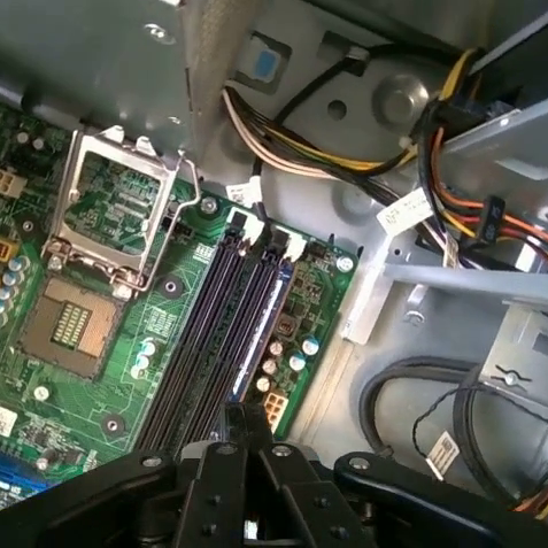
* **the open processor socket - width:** 4.0 centimetres
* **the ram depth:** 20.5 centimetres
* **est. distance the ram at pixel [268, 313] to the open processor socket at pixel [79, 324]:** 9.2 centimetres
